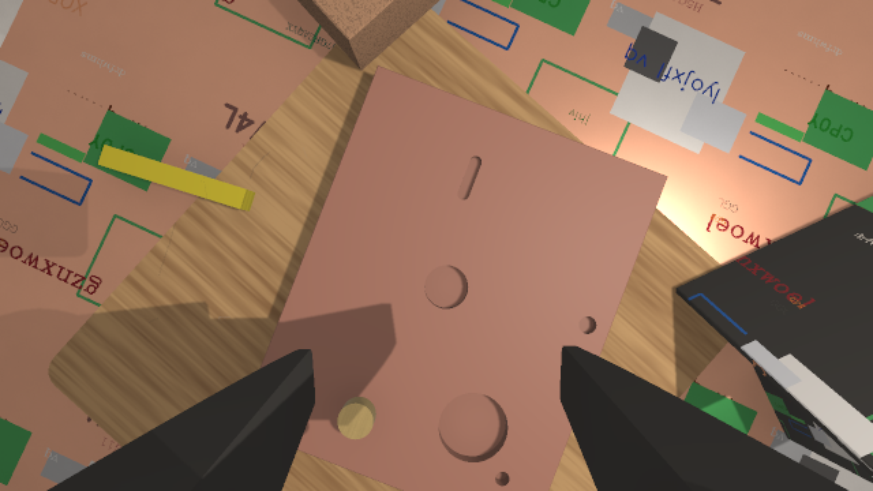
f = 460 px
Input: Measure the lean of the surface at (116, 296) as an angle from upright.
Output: 88 degrees
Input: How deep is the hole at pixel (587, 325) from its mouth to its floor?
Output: 0.005 m
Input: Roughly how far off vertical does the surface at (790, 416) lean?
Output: 0 degrees
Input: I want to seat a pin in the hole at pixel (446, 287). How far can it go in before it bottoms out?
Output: 0.005 m
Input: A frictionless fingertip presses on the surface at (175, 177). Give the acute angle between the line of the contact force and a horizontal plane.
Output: 90 degrees
